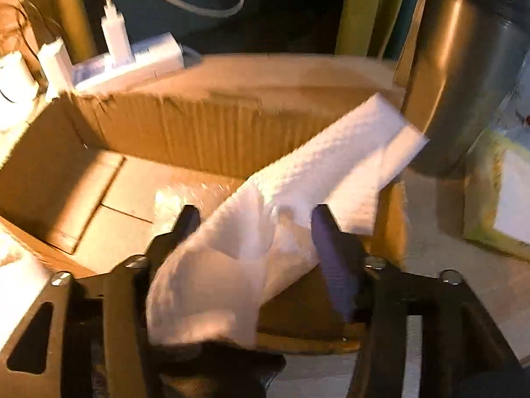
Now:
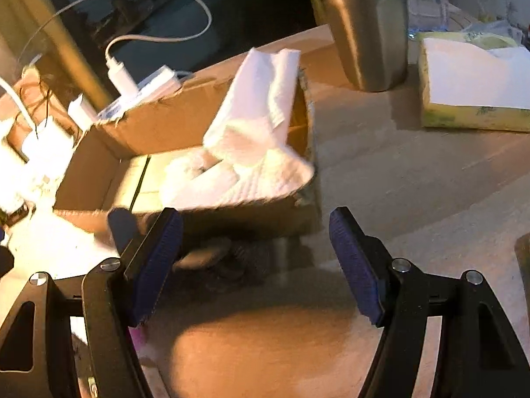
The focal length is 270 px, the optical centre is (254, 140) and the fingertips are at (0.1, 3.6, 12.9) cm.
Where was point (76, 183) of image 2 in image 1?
[24, 167]
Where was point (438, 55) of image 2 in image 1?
[513, 176]
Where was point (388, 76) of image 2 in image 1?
[443, 164]
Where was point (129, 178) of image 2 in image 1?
[92, 179]
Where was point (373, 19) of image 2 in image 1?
[467, 104]
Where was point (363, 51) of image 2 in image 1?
[432, 127]
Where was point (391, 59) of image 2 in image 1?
[457, 151]
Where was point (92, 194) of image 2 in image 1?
[40, 184]
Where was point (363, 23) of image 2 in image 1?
[452, 101]
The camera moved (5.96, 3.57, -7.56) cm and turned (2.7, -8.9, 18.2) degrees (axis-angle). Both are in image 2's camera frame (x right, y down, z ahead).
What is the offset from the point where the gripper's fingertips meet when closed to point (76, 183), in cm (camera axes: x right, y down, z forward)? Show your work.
Match in image 1: (24, 167)
Lens distortion: too large to triangulate
Estimated depth ≈ 25.8 cm
Right of the camera ≈ -20.3 cm
Down from the camera ≈ 5.0 cm
From the fingertips = (right, down, depth) - fingertips = (-20.3, 5.0, 25.8) - (0.1, 3.6, 12.9) = (-20.4, 1.4, 12.9) cm
Would the fingertips close on that exact spot? no
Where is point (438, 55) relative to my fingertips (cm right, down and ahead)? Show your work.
Match in image 1: (513, 176)
Lens distortion: too large to triangulate
Estimated depth ≈ 17.6 cm
Right of the camera ≈ 15.1 cm
Down from the camera ≈ -6.9 cm
From the fingertips = (right, down, depth) - fingertips = (15.1, -6.9, 17.6) - (0.1, 3.6, 12.9) = (15.0, -10.5, 4.7) cm
Would the fingertips close on that exact spot? no
